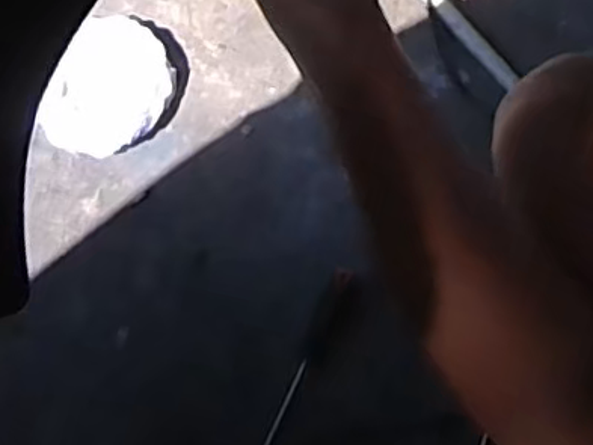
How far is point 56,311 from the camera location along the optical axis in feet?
3.062

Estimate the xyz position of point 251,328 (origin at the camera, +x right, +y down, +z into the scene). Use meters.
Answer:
(-0.048, 0.113, 0.942)

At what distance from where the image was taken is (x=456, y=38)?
998 mm

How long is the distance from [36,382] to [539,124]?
25.57 inches

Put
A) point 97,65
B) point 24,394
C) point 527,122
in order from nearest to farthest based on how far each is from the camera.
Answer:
1. point 527,122
2. point 24,394
3. point 97,65

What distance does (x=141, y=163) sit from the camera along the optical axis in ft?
3.233

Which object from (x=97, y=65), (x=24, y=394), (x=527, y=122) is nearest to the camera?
(x=527, y=122)

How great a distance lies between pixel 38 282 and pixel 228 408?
23.9 centimetres

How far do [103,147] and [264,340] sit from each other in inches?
11.09

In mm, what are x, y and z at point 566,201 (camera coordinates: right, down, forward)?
(137, -11, 436)

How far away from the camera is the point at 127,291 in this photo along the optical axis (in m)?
0.952

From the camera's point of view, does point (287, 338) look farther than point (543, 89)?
Yes

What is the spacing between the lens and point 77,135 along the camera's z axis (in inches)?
38.79

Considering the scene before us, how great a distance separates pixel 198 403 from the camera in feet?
3.038

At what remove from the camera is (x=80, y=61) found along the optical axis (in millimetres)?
1005

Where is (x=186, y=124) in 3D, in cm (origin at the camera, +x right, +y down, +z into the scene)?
(-12.6, -11.2, 100.1)

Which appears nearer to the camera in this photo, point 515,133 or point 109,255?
point 515,133

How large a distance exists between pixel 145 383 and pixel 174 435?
0.061m

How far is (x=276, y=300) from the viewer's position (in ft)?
3.107

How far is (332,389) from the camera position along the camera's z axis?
93.3 centimetres

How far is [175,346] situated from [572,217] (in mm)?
588

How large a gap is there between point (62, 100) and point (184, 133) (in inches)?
5.51

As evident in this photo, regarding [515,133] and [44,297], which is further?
[44,297]
